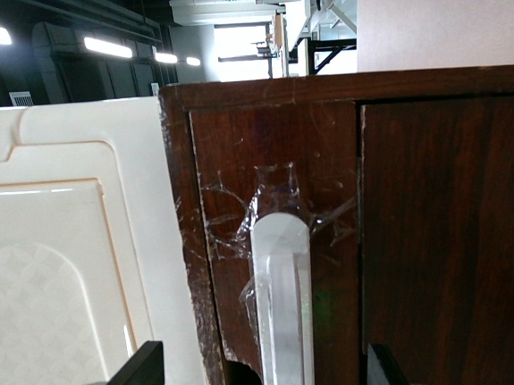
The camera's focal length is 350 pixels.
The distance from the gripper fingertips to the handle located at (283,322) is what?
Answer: The fingertips are 0.012 metres from the handle located at (283,322).
